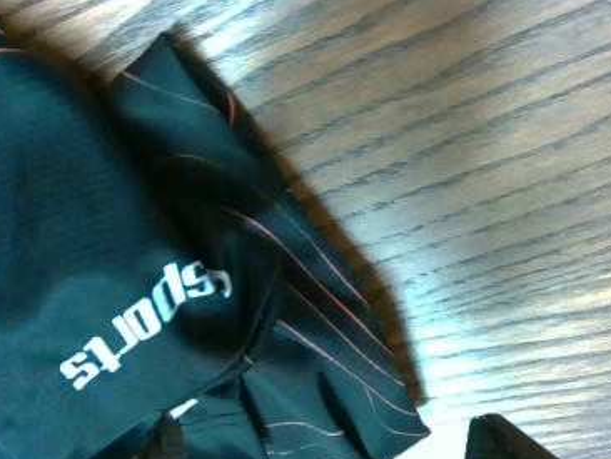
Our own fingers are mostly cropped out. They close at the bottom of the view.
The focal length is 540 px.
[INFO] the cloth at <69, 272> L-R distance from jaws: Left: 0.058 metres.
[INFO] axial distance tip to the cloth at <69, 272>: 0.037 metres.
